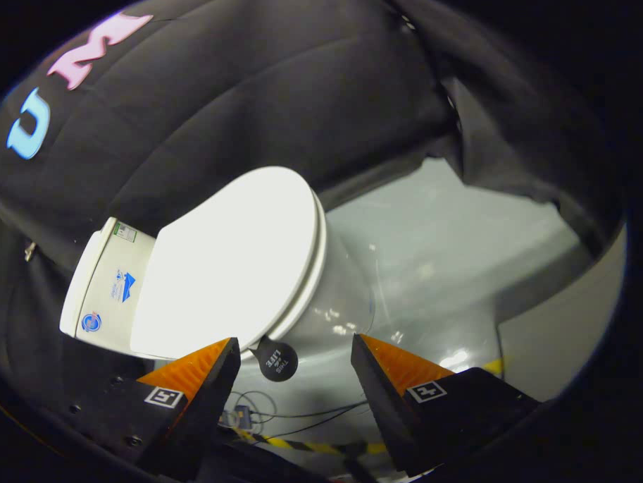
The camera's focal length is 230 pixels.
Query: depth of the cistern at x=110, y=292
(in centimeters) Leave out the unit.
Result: 32.8
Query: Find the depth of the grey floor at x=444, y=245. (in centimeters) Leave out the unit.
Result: 53.0
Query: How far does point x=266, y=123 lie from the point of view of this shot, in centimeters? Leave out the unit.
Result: 53.3
